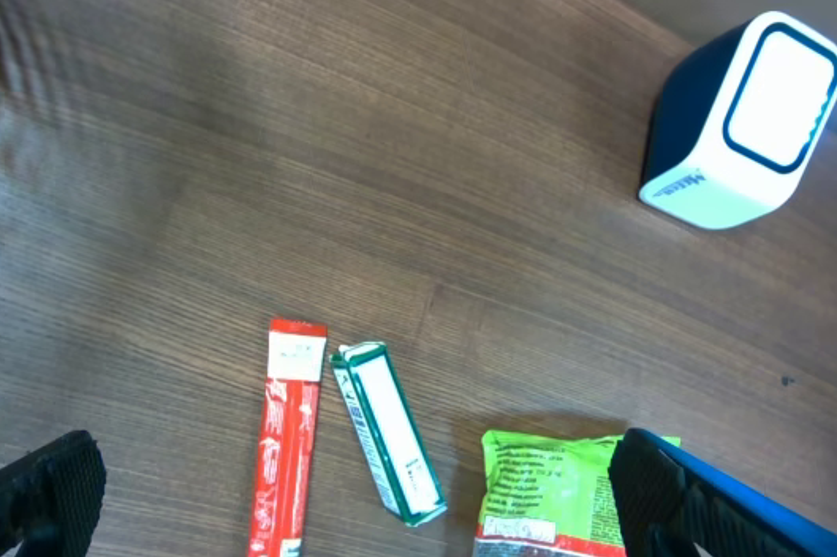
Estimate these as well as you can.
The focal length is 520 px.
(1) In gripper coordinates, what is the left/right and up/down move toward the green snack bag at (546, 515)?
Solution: right by 4.4 inches and down by 7.5 inches
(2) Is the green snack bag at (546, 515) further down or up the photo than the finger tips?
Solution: down
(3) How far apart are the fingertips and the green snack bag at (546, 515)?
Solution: about 10.3 inches
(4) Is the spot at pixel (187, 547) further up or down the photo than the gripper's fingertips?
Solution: down
